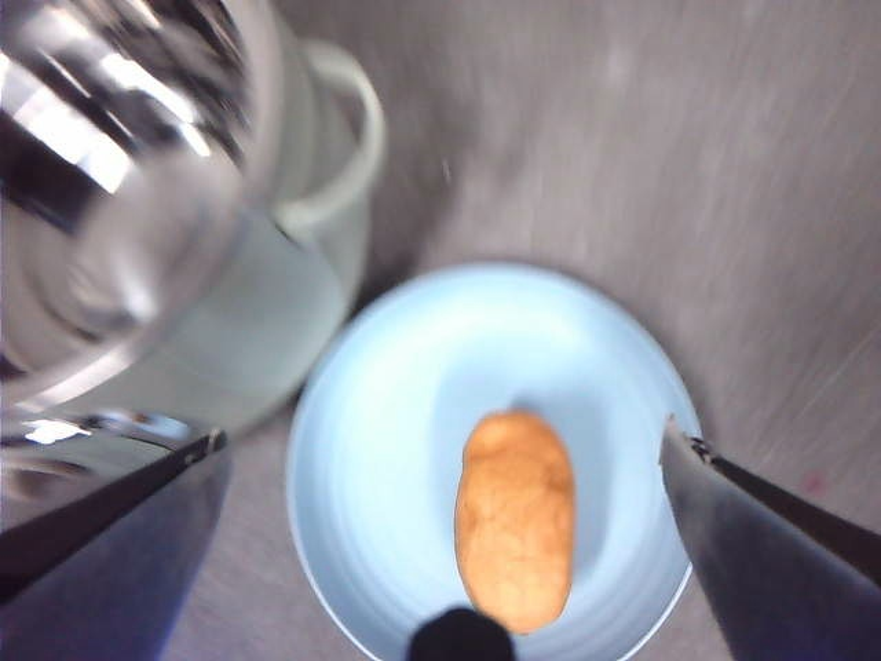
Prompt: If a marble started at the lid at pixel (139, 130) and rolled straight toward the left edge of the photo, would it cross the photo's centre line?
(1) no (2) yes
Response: (1) no

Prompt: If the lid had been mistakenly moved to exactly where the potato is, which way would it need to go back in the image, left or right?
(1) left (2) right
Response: (1) left

